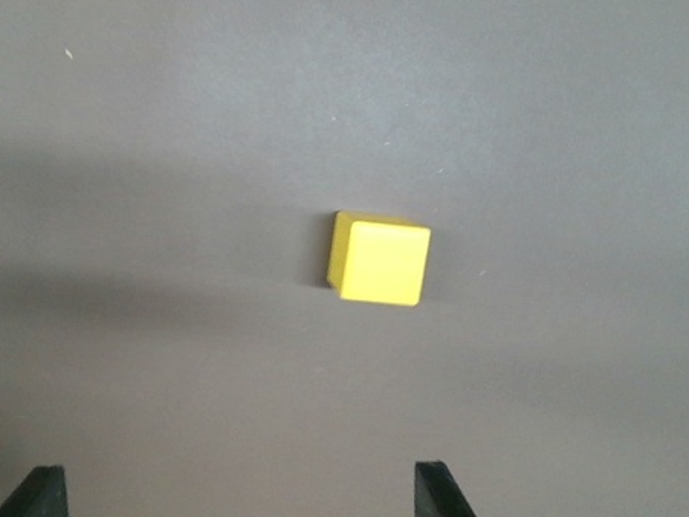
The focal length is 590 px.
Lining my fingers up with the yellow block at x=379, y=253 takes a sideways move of 72 millimeters right.
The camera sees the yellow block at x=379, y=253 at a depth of 355 millimeters.
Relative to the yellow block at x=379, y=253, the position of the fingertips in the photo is lower.
